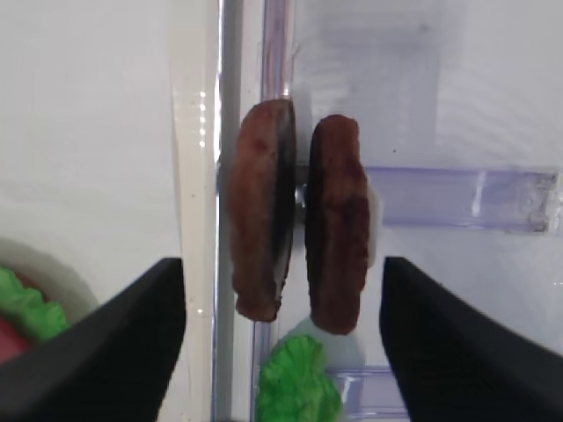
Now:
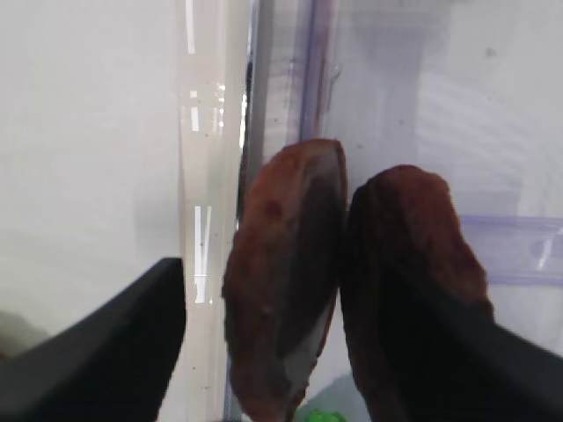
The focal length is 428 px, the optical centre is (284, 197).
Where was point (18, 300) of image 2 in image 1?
[51, 241]
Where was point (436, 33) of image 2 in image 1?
[376, 15]
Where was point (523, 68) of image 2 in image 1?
[453, 40]
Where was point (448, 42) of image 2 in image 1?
[386, 22]
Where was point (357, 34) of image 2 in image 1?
[311, 19]
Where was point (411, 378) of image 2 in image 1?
on the gripper
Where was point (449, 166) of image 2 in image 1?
[395, 125]
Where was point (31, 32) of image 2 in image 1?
[57, 28]
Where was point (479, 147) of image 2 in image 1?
[420, 108]
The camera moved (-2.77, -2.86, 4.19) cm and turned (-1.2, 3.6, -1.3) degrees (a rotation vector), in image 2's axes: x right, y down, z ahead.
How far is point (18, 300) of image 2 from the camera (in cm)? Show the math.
Match in image 1: (51, 241)
Lens distortion: small
Corrected for the turn = (51, 241) rotated by (1.2, -3.6, 1.3) degrees = (14, 228)
Parallax in y = 228 - 300 = -72 px
Pixels from centre = 228 - 197 = 31 px
Depth = (focal length * move down - pixels from centre * move ahead) / parallax = (428 * (-2.86) - 31 * 4.19) / (-72) = (-1224.08 - 129.89) / (-72) = -1353.97 / (-72) = 18.8 cm
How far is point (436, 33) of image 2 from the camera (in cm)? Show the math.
Match in image 1: (376, 15)
Lens distortion: small
Corrected for the turn = (376, 15) rotated by (1.2, -3.6, 1.3) degrees = (353, 8)
Parallax in x = 353 - 436 = -83 px
Pixels from centre = 353 - 284 = 69 px
Depth = (focal length * move right - pixels from centre * move ahead) / parallax = (428 * (-2.77) - 69 * 4.19) / (-83) = (-1185.56 - 289.11) / (-83) = -1474.67 / (-83) = 17.8 cm
